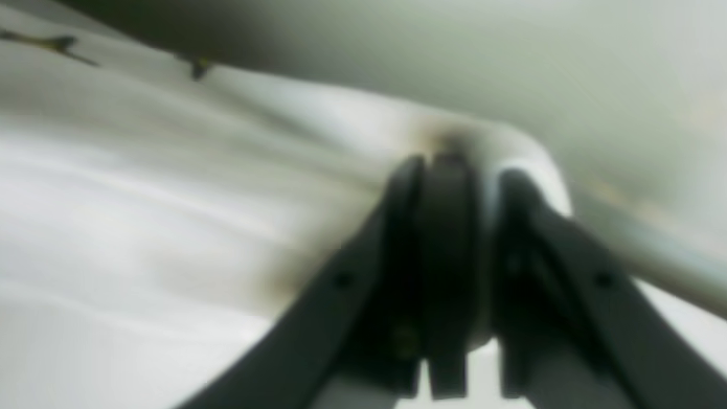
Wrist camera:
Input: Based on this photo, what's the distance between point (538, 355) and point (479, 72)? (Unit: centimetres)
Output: Straight-line distance, point (538, 355) to point (479, 72): 49.7 centimetres.
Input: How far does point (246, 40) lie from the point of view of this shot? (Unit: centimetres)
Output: From the viewpoint of this photo, point (246, 40) is 71.7 centimetres away.
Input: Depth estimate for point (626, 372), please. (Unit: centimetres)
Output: Point (626, 372) has a depth from the camera of 6.0 centimetres.
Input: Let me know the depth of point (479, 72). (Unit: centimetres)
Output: Point (479, 72) lies at roughly 55.6 centimetres from the camera.
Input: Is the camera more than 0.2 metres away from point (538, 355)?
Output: No.
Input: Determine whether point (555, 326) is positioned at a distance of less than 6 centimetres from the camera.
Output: No.
